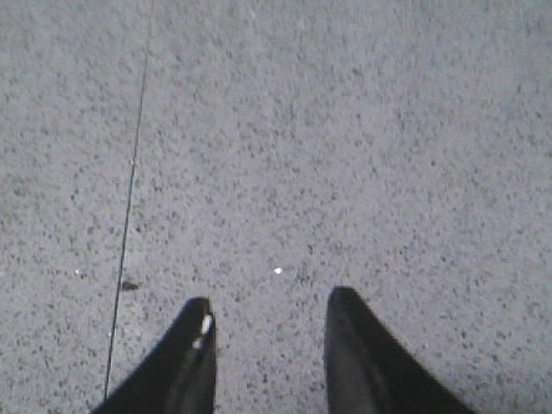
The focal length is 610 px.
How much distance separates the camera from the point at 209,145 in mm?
323

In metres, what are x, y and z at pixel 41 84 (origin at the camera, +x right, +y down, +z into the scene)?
(-0.135, -0.071, 0.349)

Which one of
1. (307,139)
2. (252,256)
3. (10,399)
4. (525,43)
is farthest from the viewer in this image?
(525,43)

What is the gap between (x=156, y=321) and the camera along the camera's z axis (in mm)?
273

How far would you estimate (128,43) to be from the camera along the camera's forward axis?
0.366 meters

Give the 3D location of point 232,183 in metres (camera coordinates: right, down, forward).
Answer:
(-0.022, -0.012, 0.310)

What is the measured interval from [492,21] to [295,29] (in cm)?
11.8

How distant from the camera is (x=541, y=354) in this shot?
0.262 metres

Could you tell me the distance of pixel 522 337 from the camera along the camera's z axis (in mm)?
266

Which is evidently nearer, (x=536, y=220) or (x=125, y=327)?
(x=125, y=327)

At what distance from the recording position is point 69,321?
0.897 feet

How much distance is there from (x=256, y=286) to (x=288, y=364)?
38mm

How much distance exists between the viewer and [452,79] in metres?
0.344

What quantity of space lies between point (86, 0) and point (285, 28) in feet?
0.431

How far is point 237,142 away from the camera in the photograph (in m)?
0.324

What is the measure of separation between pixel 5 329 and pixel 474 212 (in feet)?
0.724

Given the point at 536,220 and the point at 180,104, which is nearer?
the point at 536,220

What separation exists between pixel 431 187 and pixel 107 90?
0.186 metres

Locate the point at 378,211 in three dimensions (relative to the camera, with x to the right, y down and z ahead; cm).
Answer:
(5.0, 0.2, 29.9)

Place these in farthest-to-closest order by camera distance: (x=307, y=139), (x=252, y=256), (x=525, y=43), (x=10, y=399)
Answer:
1. (x=525, y=43)
2. (x=307, y=139)
3. (x=252, y=256)
4. (x=10, y=399)

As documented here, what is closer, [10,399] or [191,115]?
[10,399]

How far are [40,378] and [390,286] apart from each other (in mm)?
155

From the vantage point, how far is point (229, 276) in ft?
0.928
